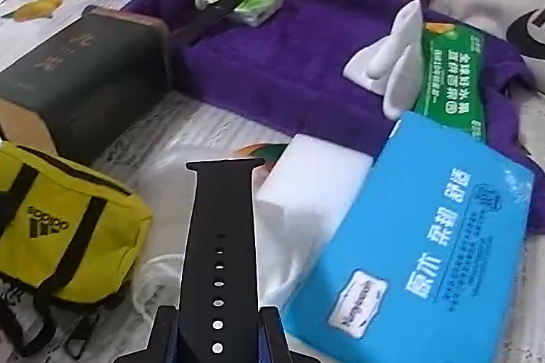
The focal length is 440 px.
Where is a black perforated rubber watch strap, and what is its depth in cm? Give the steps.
Pixel: (219, 266)
Endpoints: (178, 326), (259, 327)
Size in pixels = sqrt((259 - 178)^2 + (327 - 326)^2) = 81 px
Physical size ≈ 2.1 cm
Depth = focal length * physical size / size in pixels = 440 * 2.1 / 81 = 11.4 cm
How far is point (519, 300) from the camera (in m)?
0.208
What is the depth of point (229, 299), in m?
0.116
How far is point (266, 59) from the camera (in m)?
0.352
